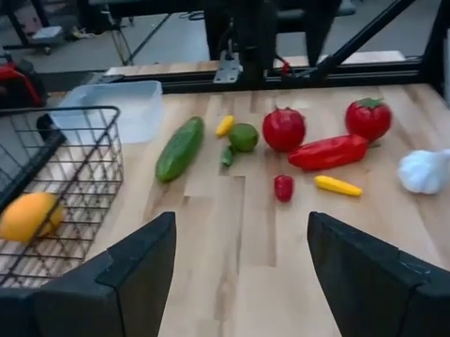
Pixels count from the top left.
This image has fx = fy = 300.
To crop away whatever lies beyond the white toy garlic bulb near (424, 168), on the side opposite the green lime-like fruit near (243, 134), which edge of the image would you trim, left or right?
Right.

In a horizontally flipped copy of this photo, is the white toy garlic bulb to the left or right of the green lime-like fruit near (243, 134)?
Left.

